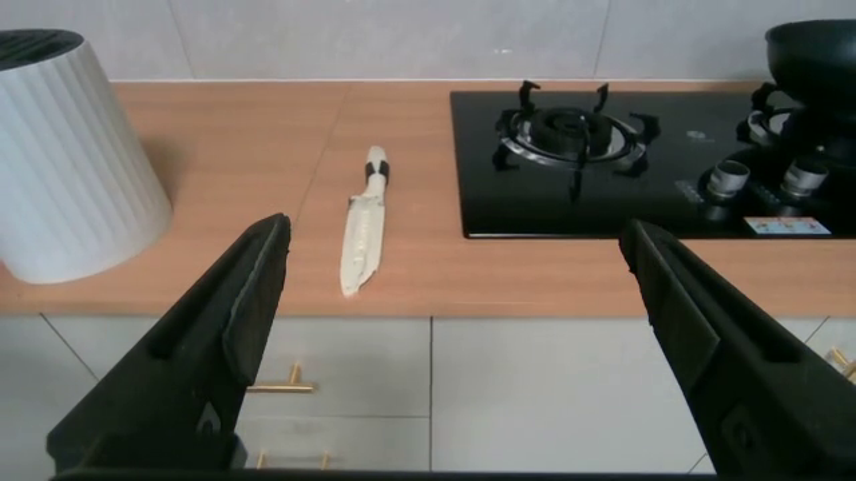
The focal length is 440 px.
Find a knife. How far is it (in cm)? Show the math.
Pixel: (364, 239)
Edges: (346, 219), (385, 223)
Size in the image = √((385 - 346)² + (223 - 219)²) = 39 px
Physical size ≈ 4.7 cm
Depth = focal length · physical size / size in the image = 440 · 4.7 / 39 = 53.0 cm
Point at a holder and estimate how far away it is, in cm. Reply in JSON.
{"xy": [67, 159], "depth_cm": 39.1}
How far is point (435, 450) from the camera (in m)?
0.70
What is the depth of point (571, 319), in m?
0.47
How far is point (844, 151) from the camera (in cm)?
59.7
